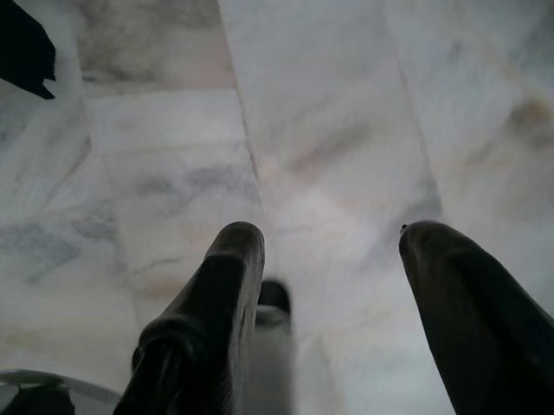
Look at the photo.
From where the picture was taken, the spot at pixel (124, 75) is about 0.71 meters away.
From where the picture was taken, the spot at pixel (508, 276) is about 0.07 meters away.
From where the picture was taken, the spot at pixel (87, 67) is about 0.72 meters away.
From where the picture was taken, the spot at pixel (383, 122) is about 0.68 meters away.
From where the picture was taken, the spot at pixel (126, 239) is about 0.66 meters away.
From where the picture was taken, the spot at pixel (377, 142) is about 0.67 meters away.
